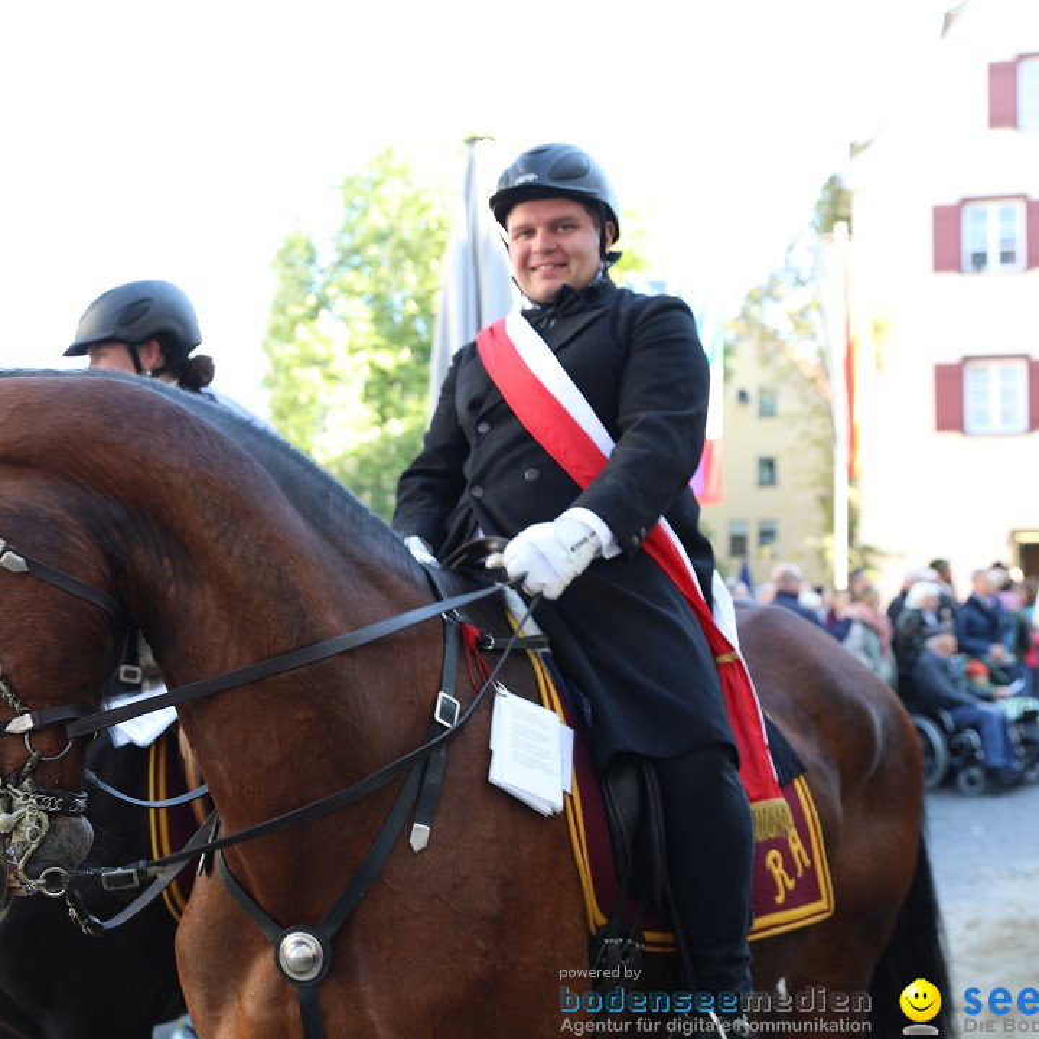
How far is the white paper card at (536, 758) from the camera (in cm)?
293.6
